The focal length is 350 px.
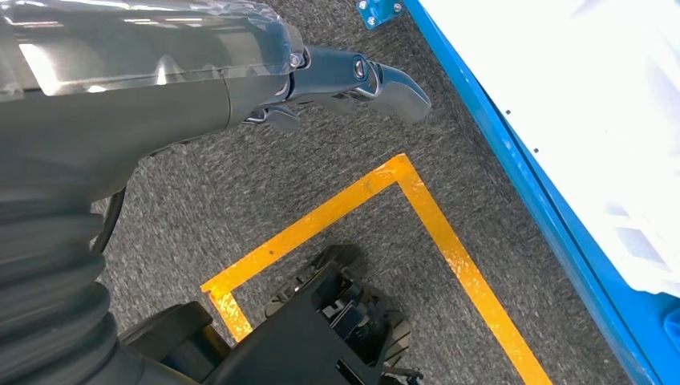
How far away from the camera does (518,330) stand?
1.158 ft

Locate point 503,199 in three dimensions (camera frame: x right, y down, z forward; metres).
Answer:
(0.173, 0.010, 0.368)

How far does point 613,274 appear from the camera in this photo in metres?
0.23

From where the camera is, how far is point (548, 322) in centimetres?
35.1

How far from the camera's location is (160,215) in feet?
1.31

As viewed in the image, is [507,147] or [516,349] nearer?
[507,147]

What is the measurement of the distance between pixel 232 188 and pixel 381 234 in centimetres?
17.6

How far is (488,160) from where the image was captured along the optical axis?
0.38m

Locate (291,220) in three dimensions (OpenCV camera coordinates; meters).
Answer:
(-0.056, 0.033, 0.385)

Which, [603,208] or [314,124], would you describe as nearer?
[603,208]

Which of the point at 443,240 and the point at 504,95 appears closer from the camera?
the point at 504,95

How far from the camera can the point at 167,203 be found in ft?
1.31

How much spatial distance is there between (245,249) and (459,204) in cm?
23.9

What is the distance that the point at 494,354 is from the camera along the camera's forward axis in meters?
0.35

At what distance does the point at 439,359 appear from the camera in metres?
0.36

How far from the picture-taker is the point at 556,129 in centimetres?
22.5

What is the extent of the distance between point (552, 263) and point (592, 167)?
0.18 metres

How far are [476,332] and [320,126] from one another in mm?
277

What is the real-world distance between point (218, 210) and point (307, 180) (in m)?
0.11

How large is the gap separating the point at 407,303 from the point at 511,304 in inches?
4.17

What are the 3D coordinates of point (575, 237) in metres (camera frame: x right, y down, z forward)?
(0.157, 0.032, 0.231)
